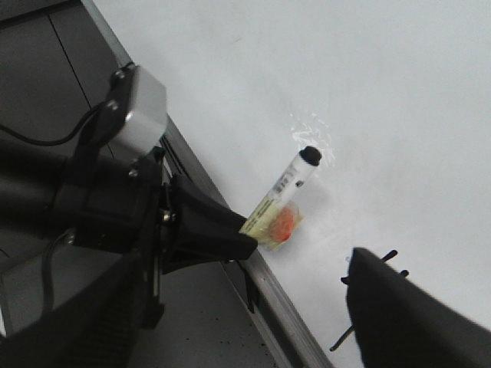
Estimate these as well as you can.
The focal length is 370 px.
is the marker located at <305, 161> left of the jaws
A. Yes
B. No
B. No

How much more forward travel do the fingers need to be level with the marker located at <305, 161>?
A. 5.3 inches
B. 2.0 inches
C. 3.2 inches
A. 5.3 inches

